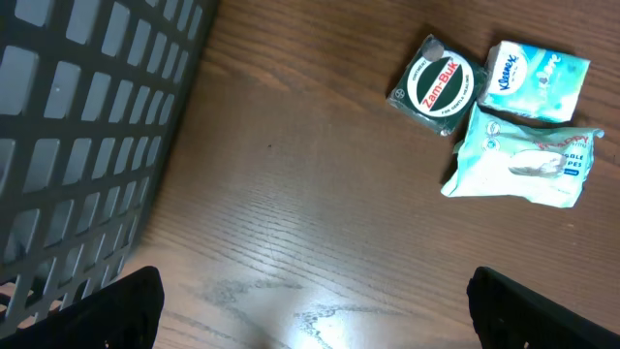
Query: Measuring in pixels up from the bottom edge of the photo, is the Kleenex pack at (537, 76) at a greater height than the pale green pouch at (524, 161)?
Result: yes
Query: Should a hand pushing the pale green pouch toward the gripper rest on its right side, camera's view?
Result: yes
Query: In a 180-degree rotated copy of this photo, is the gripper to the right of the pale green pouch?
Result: yes
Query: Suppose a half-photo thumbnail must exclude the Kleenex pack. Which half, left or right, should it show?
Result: left
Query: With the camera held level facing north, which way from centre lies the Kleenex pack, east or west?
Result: east
